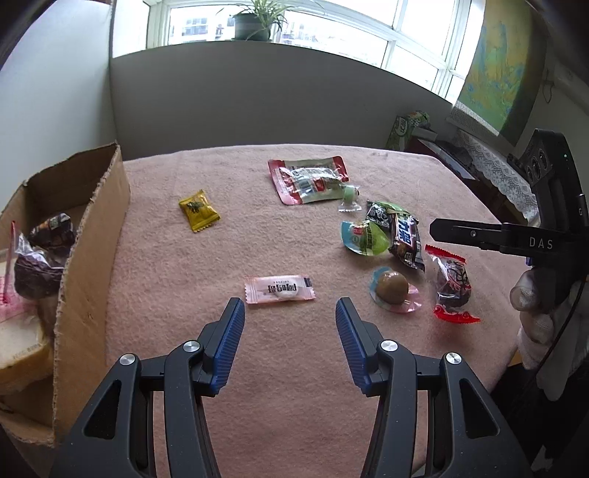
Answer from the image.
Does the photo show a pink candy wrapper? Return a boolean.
true

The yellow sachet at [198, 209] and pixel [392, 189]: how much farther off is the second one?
roughly 10.0 cm

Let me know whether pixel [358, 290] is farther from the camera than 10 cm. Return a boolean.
true

